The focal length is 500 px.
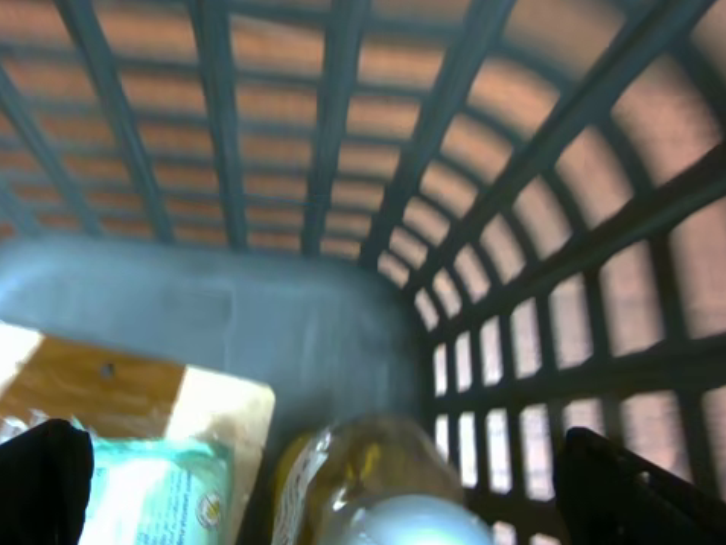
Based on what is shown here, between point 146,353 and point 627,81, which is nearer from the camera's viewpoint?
point 627,81

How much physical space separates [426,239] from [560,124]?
80 millimetres

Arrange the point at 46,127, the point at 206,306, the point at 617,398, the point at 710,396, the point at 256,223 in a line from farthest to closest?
1. the point at 206,306
2. the point at 256,223
3. the point at 46,127
4. the point at 617,398
5. the point at 710,396

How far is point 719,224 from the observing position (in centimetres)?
10.3

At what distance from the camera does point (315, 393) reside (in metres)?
0.239

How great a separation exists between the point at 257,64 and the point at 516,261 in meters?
0.101

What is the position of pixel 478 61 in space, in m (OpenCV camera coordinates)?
(0.030, -0.055, 0.132)

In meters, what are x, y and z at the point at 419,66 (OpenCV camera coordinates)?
(0.015, -0.056, 0.136)

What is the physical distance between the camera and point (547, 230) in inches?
5.91

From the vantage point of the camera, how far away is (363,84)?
0.466ft

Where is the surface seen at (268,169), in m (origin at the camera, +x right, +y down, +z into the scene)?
(-0.035, -0.038, 0.181)

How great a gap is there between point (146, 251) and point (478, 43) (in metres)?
0.183

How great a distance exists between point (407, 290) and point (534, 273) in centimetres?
8.6

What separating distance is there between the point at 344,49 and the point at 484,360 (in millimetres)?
119

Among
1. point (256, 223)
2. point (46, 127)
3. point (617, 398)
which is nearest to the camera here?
point (617, 398)

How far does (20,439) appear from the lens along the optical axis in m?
0.076

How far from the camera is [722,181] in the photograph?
102mm

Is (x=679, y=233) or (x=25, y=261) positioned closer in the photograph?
(x=679, y=233)

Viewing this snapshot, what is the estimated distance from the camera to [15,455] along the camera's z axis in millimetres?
72

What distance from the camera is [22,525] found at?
74 mm

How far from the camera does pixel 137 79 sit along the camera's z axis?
0.461 feet

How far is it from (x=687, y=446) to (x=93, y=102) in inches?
7.10

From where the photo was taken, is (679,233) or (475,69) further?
(475,69)
